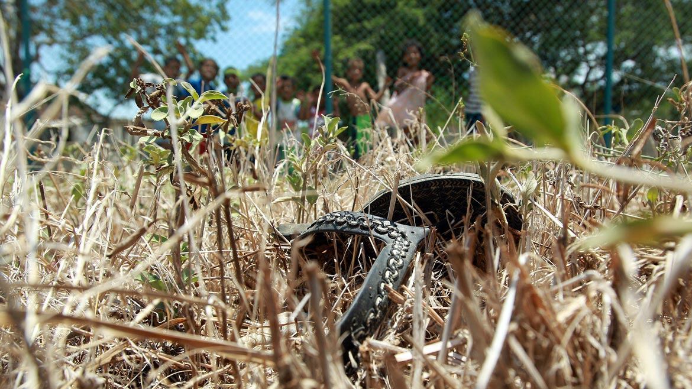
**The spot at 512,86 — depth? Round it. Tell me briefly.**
Its depth is about 32 cm.

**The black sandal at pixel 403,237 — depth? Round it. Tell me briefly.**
Its depth is about 50 cm.

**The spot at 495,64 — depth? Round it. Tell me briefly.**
Its depth is about 32 cm.

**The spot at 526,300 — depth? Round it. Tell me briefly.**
Its depth is about 38 cm.

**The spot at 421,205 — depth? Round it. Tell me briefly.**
Its depth is about 59 cm.

